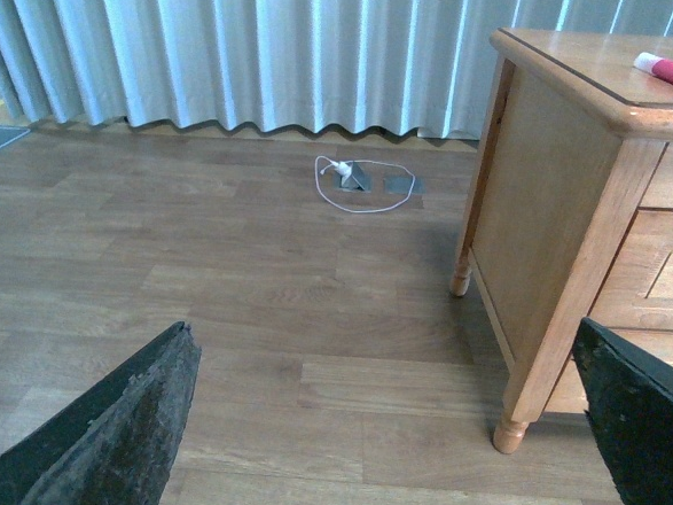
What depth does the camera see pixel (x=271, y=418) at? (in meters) 0.72 m
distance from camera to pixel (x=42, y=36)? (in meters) 1.53 m
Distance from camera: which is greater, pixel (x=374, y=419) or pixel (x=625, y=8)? Pixel (x=625, y=8)
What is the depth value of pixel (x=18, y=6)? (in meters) 1.44 m
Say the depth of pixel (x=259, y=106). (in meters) 1.65 m
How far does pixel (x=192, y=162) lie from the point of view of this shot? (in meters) 1.53 m
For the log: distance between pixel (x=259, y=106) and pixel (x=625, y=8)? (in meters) 1.22 m
